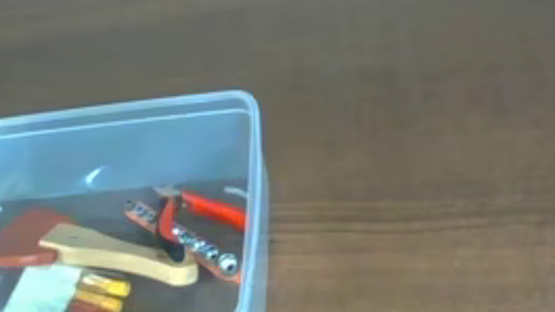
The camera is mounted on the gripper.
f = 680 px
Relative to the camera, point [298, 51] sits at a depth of 25.6 in.
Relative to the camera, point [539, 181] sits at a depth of 20.7 in.
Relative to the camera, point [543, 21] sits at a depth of 24.1 in.
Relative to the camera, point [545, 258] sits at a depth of 19.3 in.
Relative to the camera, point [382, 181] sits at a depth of 21.6 in.
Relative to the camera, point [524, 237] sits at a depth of 19.8 in.
